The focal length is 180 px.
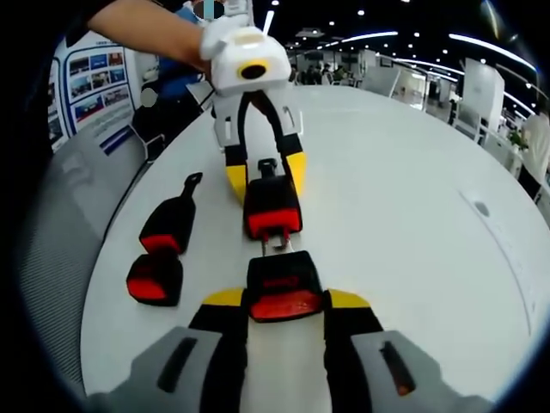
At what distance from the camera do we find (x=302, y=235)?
0.557 ft

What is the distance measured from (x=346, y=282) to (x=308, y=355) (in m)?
0.065

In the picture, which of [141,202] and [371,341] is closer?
[371,341]

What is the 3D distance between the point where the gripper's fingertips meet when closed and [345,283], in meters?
0.046

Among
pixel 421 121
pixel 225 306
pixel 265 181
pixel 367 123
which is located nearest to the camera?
pixel 225 306

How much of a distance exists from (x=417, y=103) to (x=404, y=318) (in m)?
6.346

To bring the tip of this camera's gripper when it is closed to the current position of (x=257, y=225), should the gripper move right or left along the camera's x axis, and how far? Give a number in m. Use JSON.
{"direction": "left", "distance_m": 0.026}

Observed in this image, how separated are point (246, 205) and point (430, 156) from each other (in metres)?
0.385

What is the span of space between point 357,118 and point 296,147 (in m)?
0.396

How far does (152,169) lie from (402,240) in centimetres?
46.5

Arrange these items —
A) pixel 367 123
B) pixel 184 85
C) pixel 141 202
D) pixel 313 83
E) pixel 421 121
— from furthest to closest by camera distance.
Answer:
1. pixel 313 83
2. pixel 184 85
3. pixel 421 121
4. pixel 367 123
5. pixel 141 202

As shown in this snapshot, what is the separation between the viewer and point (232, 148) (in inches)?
7.02

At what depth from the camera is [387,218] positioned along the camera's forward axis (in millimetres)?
173

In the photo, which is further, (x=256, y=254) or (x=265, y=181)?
(x=265, y=181)

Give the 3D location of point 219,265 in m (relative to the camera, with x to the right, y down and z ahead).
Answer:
(-0.056, 0.049, 0.152)

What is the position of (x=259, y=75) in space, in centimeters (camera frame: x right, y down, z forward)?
(-1.9, -11.7, 12.5)

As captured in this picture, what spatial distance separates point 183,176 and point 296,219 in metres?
0.227

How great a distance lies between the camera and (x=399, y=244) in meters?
0.148

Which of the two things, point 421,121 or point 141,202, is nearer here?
point 141,202

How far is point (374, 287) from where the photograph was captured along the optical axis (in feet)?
0.404

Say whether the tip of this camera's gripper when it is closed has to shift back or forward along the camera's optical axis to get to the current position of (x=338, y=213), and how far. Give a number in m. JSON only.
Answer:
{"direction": "forward", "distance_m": 0.060}

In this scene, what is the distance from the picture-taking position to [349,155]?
0.912 feet

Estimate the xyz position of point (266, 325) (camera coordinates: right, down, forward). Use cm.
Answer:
(-1.1, 8.2, 11.2)

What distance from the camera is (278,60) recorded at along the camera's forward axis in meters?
0.116

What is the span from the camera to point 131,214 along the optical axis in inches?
8.63

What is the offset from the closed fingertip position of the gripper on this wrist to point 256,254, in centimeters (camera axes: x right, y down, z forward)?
(-2.7, -2.3, 3.3)

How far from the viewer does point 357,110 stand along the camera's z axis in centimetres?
52.9
